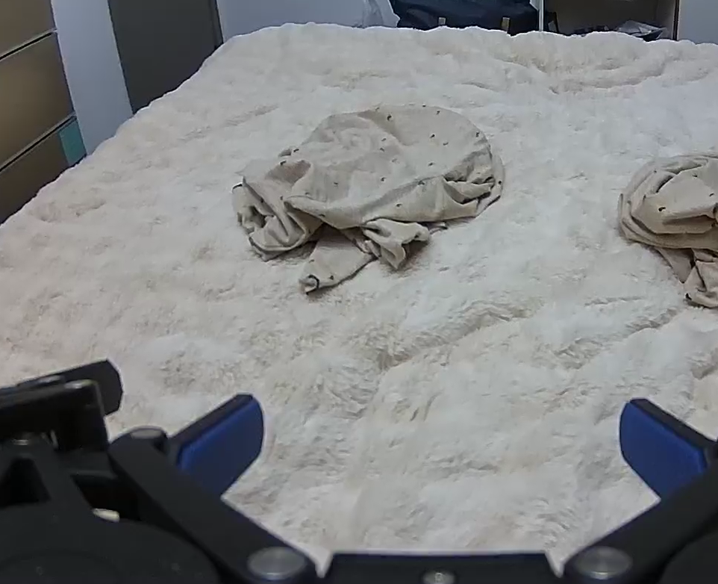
Measure the spot at x=180, y=261 to the spot at x=209, y=24, straight line. Answer in meters. Round it.

2.58

Is the spot at x=157, y=207 nearer to the camera than the spot at x=122, y=281, or the other way round?

spot at x=122, y=281

What is the Euclidean distance between the spot at x=1, y=16 and the spot at x=236, y=11, in meters? Round it.

1.88

Do you think the spot at x=180, y=261 or the spot at x=209, y=24 is closer to the camera?

spot at x=180, y=261

Please estimate how far the spot at x=157, y=207 lies from the spot at x=320, y=42. Answer in meters. Round it.

0.75

i need the depth for the spot at x=236, y=11
Answer in meters. Round it.

2.72

